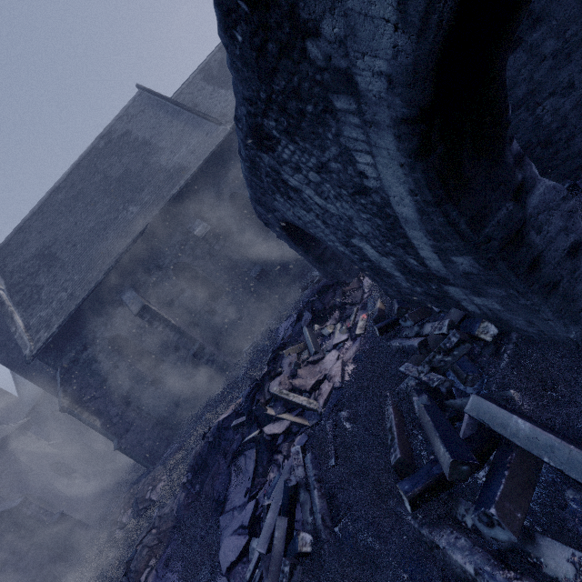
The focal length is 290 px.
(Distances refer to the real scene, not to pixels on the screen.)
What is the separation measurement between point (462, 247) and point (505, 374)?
1619mm

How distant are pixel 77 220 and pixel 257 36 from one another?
16362 millimetres

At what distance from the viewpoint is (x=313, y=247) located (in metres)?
8.44

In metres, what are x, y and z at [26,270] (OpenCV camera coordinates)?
(-13.01, -1.01, 14.34)

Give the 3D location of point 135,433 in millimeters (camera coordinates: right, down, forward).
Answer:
(-6950, 6343, 12969)

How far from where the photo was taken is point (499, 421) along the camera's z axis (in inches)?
106

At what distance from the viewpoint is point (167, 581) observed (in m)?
5.79

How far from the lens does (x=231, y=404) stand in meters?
10.0

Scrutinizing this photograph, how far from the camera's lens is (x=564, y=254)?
8.22ft

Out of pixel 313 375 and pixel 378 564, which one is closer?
pixel 378 564

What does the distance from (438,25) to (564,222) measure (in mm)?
2117

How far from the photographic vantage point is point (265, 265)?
1456cm

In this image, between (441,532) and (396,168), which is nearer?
(396,168)

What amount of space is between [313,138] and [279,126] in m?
0.47

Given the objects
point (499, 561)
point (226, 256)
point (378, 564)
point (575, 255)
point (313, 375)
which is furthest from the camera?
point (226, 256)

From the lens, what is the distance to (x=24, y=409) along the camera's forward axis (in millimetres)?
20109

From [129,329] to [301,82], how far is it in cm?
1387

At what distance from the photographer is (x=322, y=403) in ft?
18.7

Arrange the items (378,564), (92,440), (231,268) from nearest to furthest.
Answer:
(378,564)
(231,268)
(92,440)

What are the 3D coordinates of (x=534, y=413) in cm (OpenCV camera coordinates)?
(225, 113, 270)

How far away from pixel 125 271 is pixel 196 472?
928 cm

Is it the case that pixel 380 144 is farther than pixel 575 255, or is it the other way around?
pixel 575 255

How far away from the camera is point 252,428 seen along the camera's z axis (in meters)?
6.87
